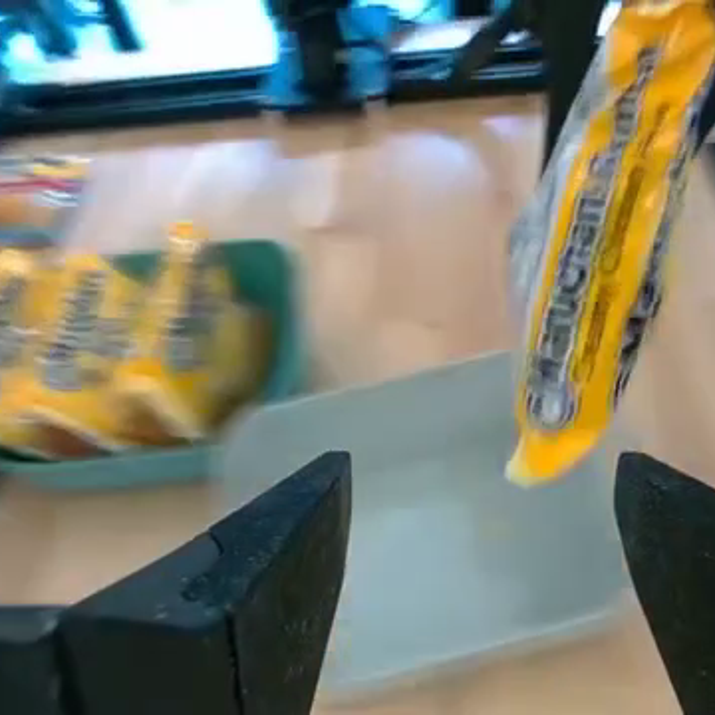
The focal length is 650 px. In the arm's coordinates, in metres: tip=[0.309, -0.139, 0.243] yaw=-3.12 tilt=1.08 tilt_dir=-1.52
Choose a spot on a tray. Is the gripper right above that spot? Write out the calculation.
Tray: pixel (435, 499)
Spot straight below the gripper: below the picture
Gap right in the picture ~ -0.015 m
Gap up in the picture ~ 0.138 m
Picture right, in the arm's axes = (cos(yaw), sin(yaw)) = (cos(-3.12), sin(-3.12)) = (-1.000, -0.022)
Picture up, in the arm's axes = (-sin(yaw), cos(yaw)) = (0.022, -1.000)
Move = gap right * picture right + gap up * picture up = -0.015 * (-1.000, -0.022) + 0.138 * (0.022, -1.000) = (0.018, -0.138) m
Goal = tip + move = (0.309, -0.139) + (0.018, -0.138) = (0.327, -0.277) m
Length of the move = sqrt(0.018**2 + (-0.138)**2) = 0.139 m
Lined up (within 0.02 m)? 0.139 >= 0.02, so no
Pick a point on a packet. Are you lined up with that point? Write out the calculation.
Packet: pixel (604, 239)
Spot straight below the gripper: below the picture
Gap right in the picture ~ 0.038 m
Gap up in the picture ~ 0.082 m
Picture right, in the arm's axes = (cos(yaw), sin(yaw)) = (cos(-3.12), sin(-3.12)) = (-1.000, -0.022)
Picture up, in the arm's axes = (-sin(yaw), cos(yaw)) = (0.022, -1.000)
Move = gap right * picture right + gap up * picture up = 0.038 * (-1.000, -0.022) + 0.082 * (0.022, -1.000) = (-0.036, -0.083) m
Goal = tip + move = (0.309, -0.139) + (-0.036, -0.083) = (0.273, -0.222) m
Length of the move = sqrt((-0.036)**2 + (-0.083)**2) = 0.090 m
Lined up (within 0.02 m)? 0.090 >= 0.02, so no
